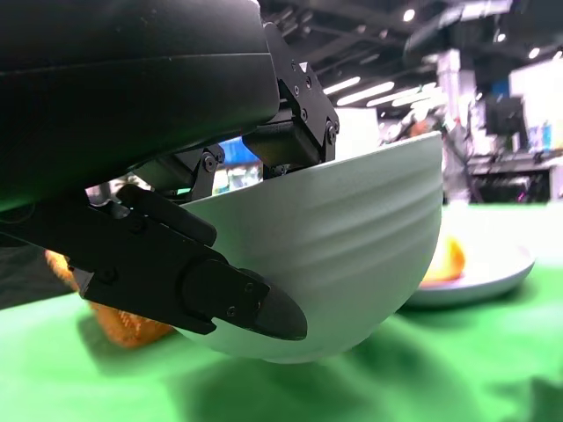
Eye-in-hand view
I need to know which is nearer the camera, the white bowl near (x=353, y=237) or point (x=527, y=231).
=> the white bowl near (x=353, y=237)
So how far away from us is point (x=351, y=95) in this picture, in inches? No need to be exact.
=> around 227 in
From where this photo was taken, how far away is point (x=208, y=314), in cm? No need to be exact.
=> around 8 cm
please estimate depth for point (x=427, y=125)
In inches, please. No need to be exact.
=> around 101 in
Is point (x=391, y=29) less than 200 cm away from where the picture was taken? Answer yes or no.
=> no
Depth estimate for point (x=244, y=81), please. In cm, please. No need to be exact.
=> around 7 cm
